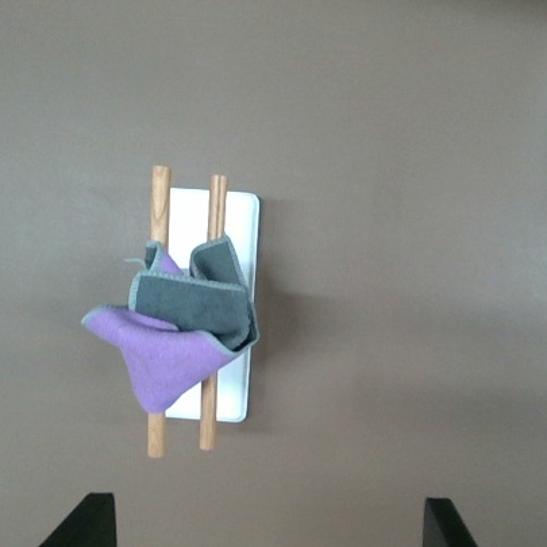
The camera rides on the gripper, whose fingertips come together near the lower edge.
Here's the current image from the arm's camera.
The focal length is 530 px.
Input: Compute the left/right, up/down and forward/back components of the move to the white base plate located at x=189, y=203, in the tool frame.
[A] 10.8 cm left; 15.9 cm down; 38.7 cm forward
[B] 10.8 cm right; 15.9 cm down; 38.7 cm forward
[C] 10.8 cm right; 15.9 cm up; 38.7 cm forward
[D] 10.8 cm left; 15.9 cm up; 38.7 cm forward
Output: D
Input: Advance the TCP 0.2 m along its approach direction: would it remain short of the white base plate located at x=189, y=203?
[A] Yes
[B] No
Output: A
